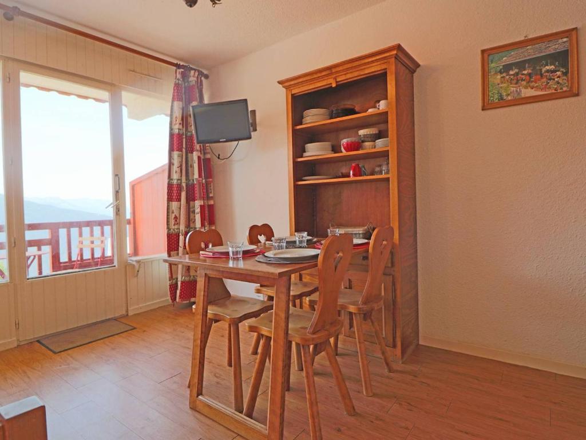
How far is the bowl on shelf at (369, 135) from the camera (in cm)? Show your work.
Opposite edges: (358, 135), (379, 135)
Real size ~ 15.3 cm
Apparent size = 379 - 358 = 21 px
Focal length ~ 350 px
Depth = focal length * real size / apparent size = 350 * 15.3 / 21 = 255.0 cm
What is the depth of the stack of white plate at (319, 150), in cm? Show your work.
Opposite edges: (304, 150), (332, 147)
Real size ~ 22.1 cm
Apparent size = sqrt((332 - 304)**2 + (150 - 147)**2) = 28 px
Depth = focal length * real size / apparent size = 350 * 22.1 / 28 = 276.3 cm
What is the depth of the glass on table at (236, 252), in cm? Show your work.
Opposite edges: (235, 242), (235, 260)
Real size ~ 9.4 cm
Apparent size = 260 - 242 = 18 px
Depth = focal length * real size / apparent size = 350 * 9.4 / 18 = 182.8 cm
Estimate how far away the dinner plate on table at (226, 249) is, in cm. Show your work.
Opposite edges: (205, 250), (257, 248)
Real size ~ 29.2 cm
Apparent size = sqrt((257 - 205)**2 + (250 - 248)**2) = 52 px
Depth = focal length * real size / apparent size = 350 * 29.2 / 52 = 196.5 cm
